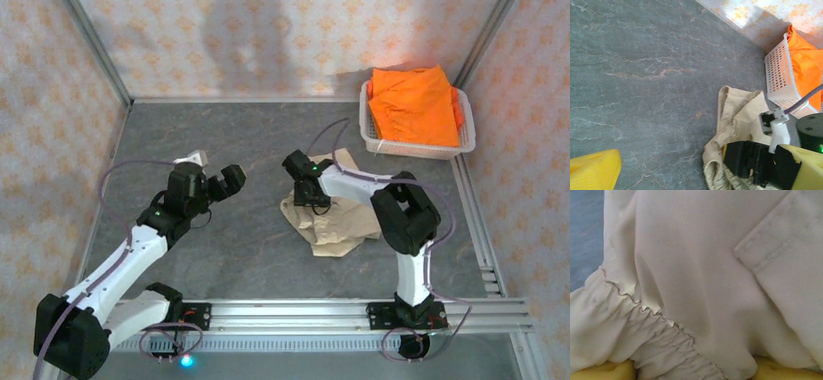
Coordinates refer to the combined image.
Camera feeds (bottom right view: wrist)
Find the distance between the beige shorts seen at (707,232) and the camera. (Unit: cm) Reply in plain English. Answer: The beige shorts seen at (707,232) appears at a camera distance of 5.9cm.
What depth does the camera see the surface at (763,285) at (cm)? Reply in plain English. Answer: The surface at (763,285) is at a depth of 6.1cm.
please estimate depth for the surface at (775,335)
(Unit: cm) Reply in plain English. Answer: The z-distance from the camera to the surface at (775,335) is 6.8cm.
